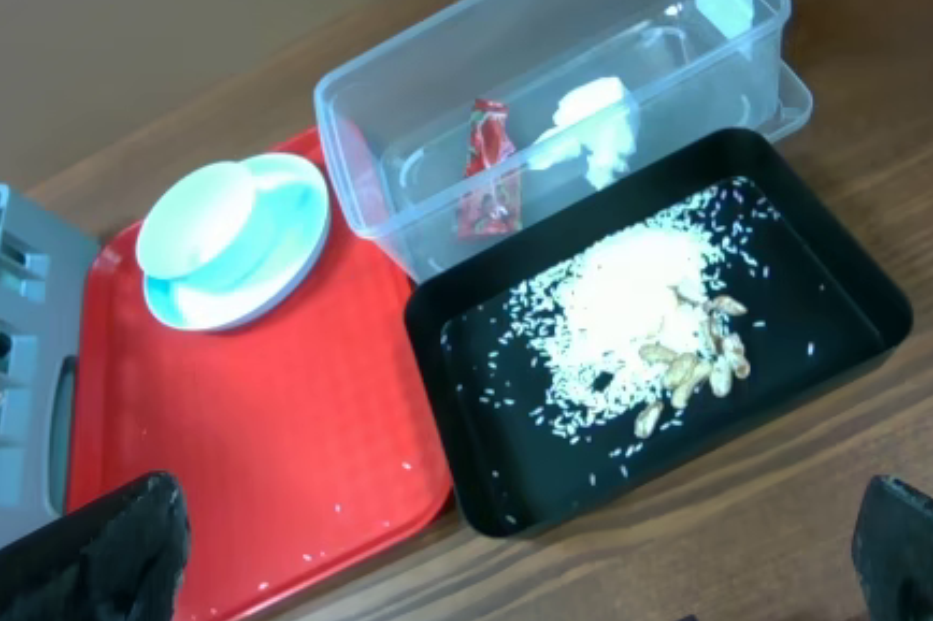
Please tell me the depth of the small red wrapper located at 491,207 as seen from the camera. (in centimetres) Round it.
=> approx. 46 centimetres
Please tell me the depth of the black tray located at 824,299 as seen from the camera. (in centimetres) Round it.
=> approx. 42 centimetres
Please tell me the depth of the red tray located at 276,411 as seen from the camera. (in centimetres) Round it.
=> approx. 51 centimetres
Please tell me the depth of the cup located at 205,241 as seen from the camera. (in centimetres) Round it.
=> approx. 55 centimetres
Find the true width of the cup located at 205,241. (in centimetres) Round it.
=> approx. 11 centimetres
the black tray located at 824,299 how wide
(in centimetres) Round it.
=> approx. 18 centimetres
